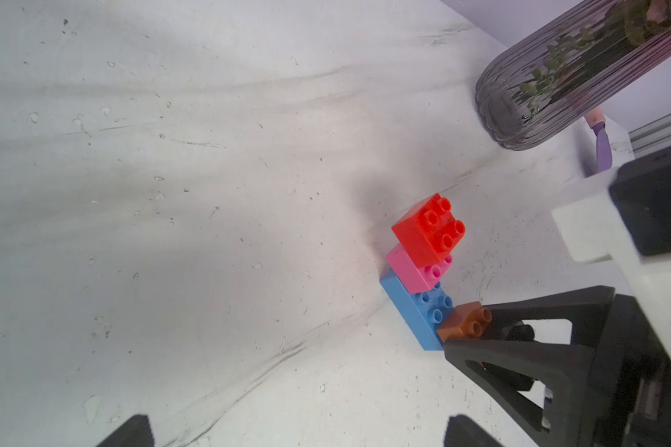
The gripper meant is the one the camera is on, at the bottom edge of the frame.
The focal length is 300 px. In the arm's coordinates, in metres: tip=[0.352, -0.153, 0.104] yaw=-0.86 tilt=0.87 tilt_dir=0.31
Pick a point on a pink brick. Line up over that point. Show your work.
Pink brick: pixel (418, 279)
Spot straight below the gripper: (238, 403)
Offset right in the picture ≈ 0.105 m
Offset up in the picture ≈ 0.070 m
Picture right, in the arm's axes = (cos(yaw), sin(yaw)) = (cos(-0.86), sin(-0.86)) = (0.652, -0.758)
Picture up, in the arm's axes = (-sin(yaw), cos(yaw)) = (0.758, 0.652)
Move = offset right × picture right + offset up × picture up = 0.105 × (0.652, -0.758) + 0.070 × (0.758, 0.652) = (0.122, -0.034) m
Goal = tip + move = (0.352, -0.153) + (0.122, -0.034) = (0.474, -0.187) m
Distance to move = √(0.122² + (-0.034)²) = 0.127 m
Lined up before the move (within 0.02 m)? 0.127 ≥ 0.02, so no
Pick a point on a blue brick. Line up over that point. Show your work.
Blue brick: pixel (423, 308)
Spot straight below the gripper: (238, 403)
Offset right in the picture ≈ 0.126 m
Offset up in the picture ≈ 0.056 m
Picture right, in the arm's axes = (cos(yaw), sin(yaw)) = (cos(-0.86), sin(-0.86)) = (0.652, -0.758)
Picture up, in the arm's axes = (-sin(yaw), cos(yaw)) = (0.758, 0.652)
Move = offset right × picture right + offset up × picture up = 0.126 × (0.652, -0.758) + 0.056 × (0.758, 0.652) = (0.125, -0.059) m
Goal = tip + move = (0.352, -0.153) + (0.125, -0.059) = (0.477, -0.212) m
Distance to move = √(0.125² + (-0.059)²) = 0.138 m
Lined up before the move (within 0.02 m)? 0.138 ≥ 0.02, so no
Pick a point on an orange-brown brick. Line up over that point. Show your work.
Orange-brown brick: pixel (468, 321)
Spot straight below the gripper: (238, 403)
Offset right in the picture ≈ 0.145 m
Offset up in the picture ≈ 0.046 m
Picture right, in the arm's axes = (cos(yaw), sin(yaw)) = (cos(-0.86), sin(-0.86)) = (0.652, -0.758)
Picture up, in the arm's axes = (-sin(yaw), cos(yaw)) = (0.758, 0.652)
Move = offset right × picture right + offset up × picture up = 0.145 × (0.652, -0.758) + 0.046 × (0.758, 0.652) = (0.129, -0.080) m
Goal = tip + move = (0.352, -0.153) + (0.129, -0.080) = (0.481, -0.233) m
Distance to move = √(0.129² + (-0.080)²) = 0.152 m
Lined up before the move (within 0.02 m)? 0.152 ≥ 0.02, so no
